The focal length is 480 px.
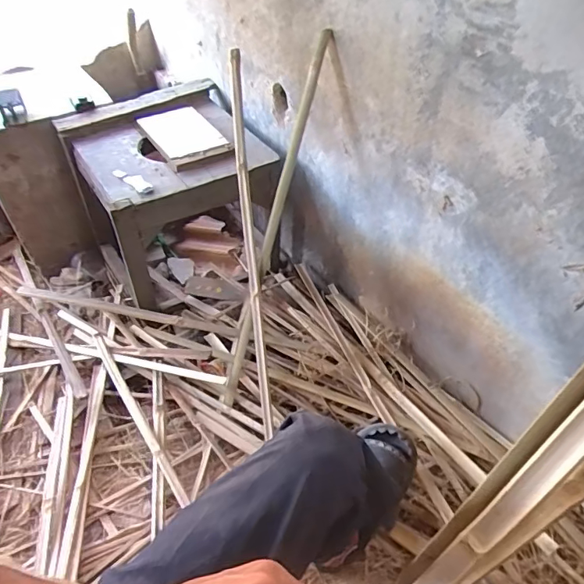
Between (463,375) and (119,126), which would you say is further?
(119,126)

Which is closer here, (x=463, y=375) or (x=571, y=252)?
(x=571, y=252)

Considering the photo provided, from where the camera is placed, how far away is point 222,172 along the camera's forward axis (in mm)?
1076

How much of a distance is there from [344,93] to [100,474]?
0.92 m

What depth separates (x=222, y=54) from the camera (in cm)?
117.9

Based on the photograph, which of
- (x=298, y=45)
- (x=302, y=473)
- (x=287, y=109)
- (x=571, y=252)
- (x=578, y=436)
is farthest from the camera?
(x=287, y=109)

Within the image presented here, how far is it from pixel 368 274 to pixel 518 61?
587 millimetres

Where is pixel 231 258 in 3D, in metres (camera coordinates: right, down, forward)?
(-0.187, -0.105, 1.473)

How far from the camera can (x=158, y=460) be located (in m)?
0.96

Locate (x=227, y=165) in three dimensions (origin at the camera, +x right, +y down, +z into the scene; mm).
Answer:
(-147, -291, 1091)

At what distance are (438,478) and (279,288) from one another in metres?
0.61

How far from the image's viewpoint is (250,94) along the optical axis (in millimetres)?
1168

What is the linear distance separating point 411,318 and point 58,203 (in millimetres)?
940

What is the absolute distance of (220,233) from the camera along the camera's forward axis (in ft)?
4.91

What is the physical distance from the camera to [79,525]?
35.69 inches

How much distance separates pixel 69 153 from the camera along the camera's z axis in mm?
1135

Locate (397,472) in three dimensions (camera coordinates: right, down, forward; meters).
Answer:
(0.198, 0.341, 0.900)

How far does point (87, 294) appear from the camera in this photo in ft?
4.18

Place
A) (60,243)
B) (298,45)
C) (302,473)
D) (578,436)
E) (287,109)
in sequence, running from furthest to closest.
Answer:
(60,243), (287,109), (298,45), (578,436), (302,473)

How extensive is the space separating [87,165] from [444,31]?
31.03 inches

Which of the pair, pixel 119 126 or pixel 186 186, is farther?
pixel 119 126

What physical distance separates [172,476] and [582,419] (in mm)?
752

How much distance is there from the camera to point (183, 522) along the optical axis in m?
0.50
